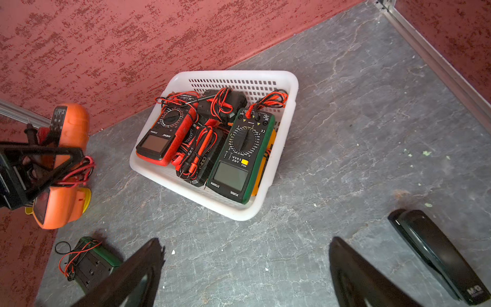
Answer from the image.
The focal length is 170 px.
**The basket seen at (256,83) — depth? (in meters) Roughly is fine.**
around 0.37 meters

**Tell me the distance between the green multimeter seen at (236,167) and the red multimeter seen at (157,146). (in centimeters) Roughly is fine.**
around 19 centimeters

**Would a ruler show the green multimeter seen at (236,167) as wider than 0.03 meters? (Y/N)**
Y

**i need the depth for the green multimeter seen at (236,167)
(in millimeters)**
around 321 millimeters

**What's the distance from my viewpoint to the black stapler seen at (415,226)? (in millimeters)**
around 223 millimeters

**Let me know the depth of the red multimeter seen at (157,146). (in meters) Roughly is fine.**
around 0.38 meters

